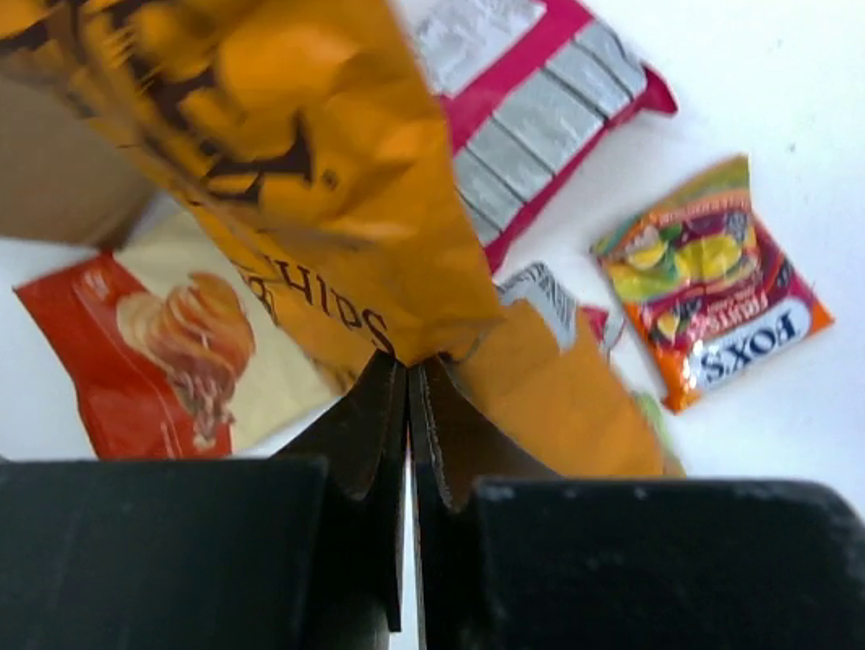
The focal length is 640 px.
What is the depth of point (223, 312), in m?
0.477
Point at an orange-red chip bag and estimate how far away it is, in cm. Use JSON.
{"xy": [710, 290], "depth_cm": 46.8}
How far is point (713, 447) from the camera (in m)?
0.479
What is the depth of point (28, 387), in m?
0.508
